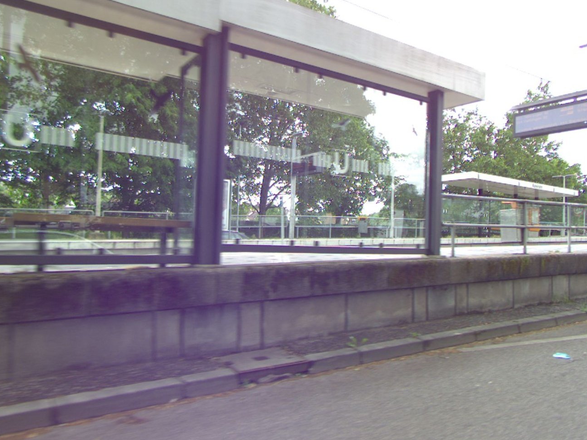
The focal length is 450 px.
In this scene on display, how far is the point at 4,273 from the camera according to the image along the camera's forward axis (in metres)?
3.48

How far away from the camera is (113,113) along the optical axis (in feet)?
74.2

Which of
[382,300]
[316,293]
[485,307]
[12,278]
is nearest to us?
[12,278]

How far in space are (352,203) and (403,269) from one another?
4781cm

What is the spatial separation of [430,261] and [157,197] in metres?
26.3

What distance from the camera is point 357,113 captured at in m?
8.06

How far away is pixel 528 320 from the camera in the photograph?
681 centimetres

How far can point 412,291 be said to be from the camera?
6227 millimetres

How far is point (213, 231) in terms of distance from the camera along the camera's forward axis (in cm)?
453

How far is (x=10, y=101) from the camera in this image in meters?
18.3

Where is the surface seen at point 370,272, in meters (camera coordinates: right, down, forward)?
(0.92, 0.62, 5.62)

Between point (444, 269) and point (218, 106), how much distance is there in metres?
3.86

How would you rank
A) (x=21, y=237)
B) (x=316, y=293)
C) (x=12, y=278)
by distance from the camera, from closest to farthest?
(x=12, y=278) → (x=316, y=293) → (x=21, y=237)

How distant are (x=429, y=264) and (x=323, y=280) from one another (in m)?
1.90

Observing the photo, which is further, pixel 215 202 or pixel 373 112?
pixel 373 112

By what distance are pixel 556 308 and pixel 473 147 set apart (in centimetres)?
3866

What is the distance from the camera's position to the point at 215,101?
178 inches

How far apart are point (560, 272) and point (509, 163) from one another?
3992cm

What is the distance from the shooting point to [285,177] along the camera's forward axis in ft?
54.7

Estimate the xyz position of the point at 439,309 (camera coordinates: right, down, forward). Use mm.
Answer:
(2027, 1209, 6567)

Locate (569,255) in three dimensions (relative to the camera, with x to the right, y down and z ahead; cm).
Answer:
(490, 62, 859)

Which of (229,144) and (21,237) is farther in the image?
(21,237)

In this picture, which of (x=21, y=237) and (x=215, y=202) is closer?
(x=215, y=202)
